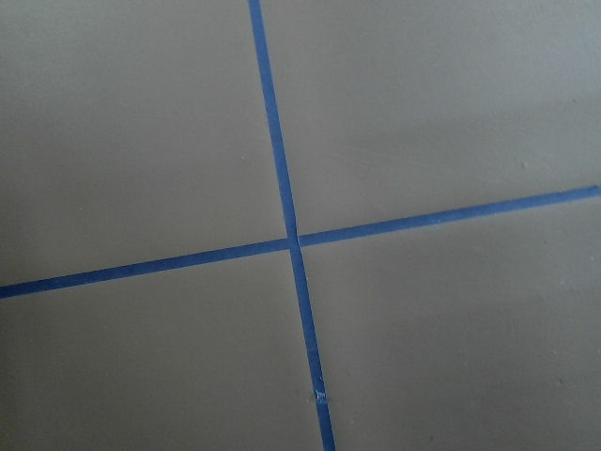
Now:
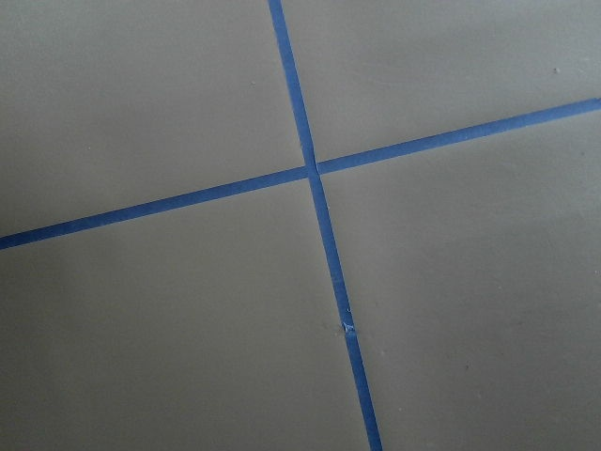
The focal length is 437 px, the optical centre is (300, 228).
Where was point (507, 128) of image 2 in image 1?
[477, 214]
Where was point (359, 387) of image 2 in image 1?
out of view
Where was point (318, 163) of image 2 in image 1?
[300, 236]
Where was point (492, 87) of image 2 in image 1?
[464, 176]
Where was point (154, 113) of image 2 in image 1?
[146, 179]
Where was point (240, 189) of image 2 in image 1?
[224, 256]
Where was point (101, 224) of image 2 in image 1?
[86, 282]
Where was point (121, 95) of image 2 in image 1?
[115, 160]
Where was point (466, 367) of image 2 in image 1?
[430, 439]
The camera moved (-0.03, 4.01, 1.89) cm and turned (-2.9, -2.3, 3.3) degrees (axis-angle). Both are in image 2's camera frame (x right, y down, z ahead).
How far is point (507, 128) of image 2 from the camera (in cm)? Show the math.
Match in image 1: (477, 214)
Lens distortion: small
Corrected for the turn = (477, 214) rotated by (2.9, 2.3, -3.3) degrees = (497, 180)
Shift in y = 180 - 128 = 52 px
Pixels from centre = 180 - 228 = -48 px
Depth = (focal length × move down - pixels from centre × move ahead) / shift = (437 × 4.01 - (-48) × 1.89) / 52 = (1752.37 - (-90.72)) / 52 = 1843.09 / 52 = 35.4 cm
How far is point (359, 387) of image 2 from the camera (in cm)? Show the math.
Match in image 1: out of view, so can't triangulate
Depth ≈ 36.2 cm
